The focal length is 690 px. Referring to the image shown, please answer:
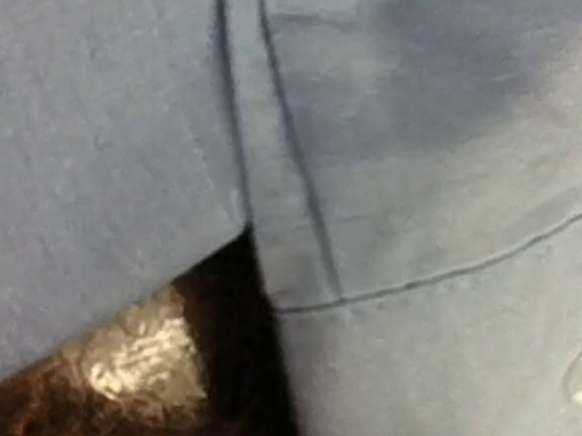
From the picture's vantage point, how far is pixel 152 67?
72mm

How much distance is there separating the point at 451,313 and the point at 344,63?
3.7 cm

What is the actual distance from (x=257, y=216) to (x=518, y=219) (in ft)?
0.132

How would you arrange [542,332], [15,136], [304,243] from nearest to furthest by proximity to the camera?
[15,136] < [304,243] < [542,332]

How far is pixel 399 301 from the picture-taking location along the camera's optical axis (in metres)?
0.090

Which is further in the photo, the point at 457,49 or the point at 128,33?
the point at 457,49

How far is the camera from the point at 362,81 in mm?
86

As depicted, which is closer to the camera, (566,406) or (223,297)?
(223,297)

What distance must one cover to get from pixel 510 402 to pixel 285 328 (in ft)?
0.137

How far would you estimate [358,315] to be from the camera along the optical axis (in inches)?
3.46

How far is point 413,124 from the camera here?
8.9 centimetres

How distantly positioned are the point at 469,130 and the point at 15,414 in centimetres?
6.9

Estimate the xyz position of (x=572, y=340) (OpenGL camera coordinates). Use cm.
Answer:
(4.7, -2.2, -11.0)

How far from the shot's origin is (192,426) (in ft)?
0.293

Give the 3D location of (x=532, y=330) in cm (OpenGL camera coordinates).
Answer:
(3.7, -1.8, -10.3)

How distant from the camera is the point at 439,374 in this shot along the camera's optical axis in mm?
94

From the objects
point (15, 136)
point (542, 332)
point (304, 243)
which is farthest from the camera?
point (542, 332)

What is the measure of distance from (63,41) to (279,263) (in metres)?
0.036

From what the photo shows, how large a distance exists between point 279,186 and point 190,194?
0.012 metres

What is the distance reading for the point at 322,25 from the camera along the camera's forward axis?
8.3cm

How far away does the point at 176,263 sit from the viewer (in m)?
0.075

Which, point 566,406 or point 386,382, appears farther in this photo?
point 566,406

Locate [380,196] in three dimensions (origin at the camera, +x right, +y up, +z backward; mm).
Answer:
(11, 3, -87)
